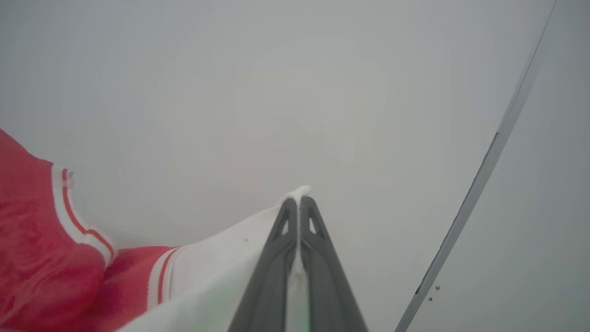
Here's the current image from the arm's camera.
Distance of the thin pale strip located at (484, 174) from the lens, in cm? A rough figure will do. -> Estimated at 42cm.
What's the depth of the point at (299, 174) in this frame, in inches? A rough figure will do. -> I'd estimate 17in.
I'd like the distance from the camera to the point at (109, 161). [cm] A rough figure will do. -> About 46cm from the camera.
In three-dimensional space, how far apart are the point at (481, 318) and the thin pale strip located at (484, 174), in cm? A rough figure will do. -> My estimate is 38cm.
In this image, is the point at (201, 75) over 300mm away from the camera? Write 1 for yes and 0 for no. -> 1
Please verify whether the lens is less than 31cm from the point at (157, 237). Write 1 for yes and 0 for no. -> 0
